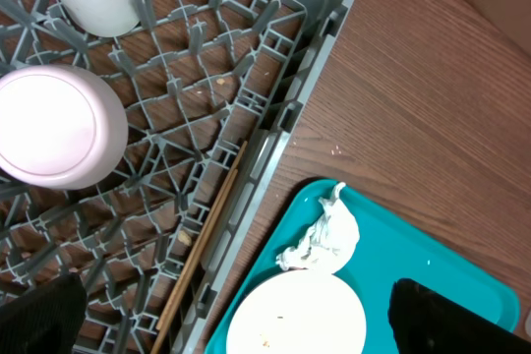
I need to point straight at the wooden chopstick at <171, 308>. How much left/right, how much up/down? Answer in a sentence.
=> The end effector points straight at the wooden chopstick at <171, 308> after shifting 80 millimetres to the left and 233 millimetres down.
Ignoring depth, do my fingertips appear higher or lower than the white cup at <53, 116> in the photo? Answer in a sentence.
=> The fingertips are lower in the photo.
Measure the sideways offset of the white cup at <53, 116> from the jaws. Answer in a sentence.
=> With respect to the gripper tips, the lateral displacement of the white cup at <53, 116> is 150 millimetres to the left.
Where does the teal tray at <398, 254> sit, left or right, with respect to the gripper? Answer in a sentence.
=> From the hand's current position, the teal tray is to the right.
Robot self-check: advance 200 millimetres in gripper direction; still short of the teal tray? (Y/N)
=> Y.
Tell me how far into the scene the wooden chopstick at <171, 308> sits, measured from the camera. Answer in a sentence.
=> The wooden chopstick at <171, 308> is at a depth of 378 millimetres.
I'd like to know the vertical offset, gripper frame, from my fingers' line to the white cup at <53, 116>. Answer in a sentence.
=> The TCP, moving up or down in the tool frame to center on the white cup at <53, 116>, needs to go 3 millimetres up.
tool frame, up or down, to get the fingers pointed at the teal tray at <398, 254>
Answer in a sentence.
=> To aim directly at the teal tray at <398, 254>, the end effector must shift, in its own frame, down.
